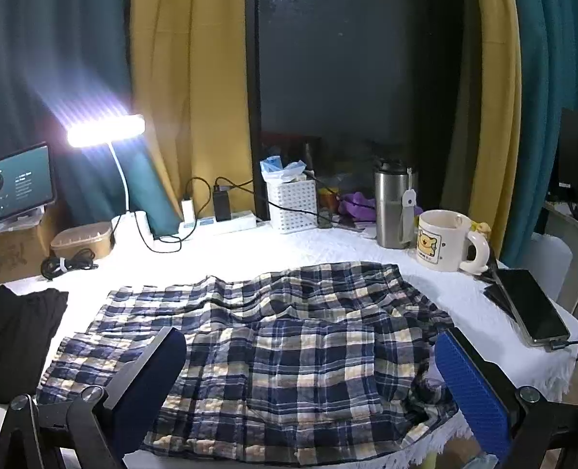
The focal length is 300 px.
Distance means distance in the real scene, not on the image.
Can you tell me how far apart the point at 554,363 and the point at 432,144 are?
715 millimetres

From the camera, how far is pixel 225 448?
0.200 metres

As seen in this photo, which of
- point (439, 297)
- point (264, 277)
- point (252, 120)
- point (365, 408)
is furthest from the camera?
point (252, 120)

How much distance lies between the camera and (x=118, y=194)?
0.651 metres

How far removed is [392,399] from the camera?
22.3 cm

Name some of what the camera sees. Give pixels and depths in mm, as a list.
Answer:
- plaid pants [275,349]: 295 mm

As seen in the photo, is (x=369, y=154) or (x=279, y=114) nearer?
(x=279, y=114)

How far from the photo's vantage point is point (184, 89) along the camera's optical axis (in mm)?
601

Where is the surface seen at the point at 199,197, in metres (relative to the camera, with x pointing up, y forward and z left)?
(0.093, 0.724, 0.226)

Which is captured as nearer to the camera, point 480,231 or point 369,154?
point 480,231

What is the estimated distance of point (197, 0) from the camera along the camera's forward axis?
48.5 centimetres

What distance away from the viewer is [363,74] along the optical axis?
2.294 feet

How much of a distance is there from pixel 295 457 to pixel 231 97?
652 mm

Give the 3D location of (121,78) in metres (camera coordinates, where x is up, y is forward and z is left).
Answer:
(0.319, 0.479, 0.347)

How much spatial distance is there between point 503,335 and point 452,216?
0.862ft

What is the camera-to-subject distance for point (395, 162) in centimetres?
50.7

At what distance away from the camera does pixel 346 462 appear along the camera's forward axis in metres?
0.190

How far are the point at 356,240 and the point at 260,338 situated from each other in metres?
0.360
